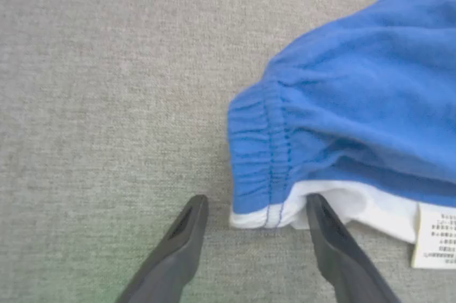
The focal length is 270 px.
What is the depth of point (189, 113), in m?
0.115
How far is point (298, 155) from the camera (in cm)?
9.7
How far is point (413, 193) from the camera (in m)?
0.113
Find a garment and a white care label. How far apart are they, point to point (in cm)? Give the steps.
Garment: at (451, 129), depth: about 11.1 cm
White care label: at (444, 233), depth: about 11.1 cm
Gap in the image plane: about 4.5 cm
Depth gap = 11.1 - 11.1 = 0.0 cm
Total distance = sqrt(gap in the image plane^2 + depth gap^2) = sqrt(4.5^2 + 0.0^2) = 4.5 cm
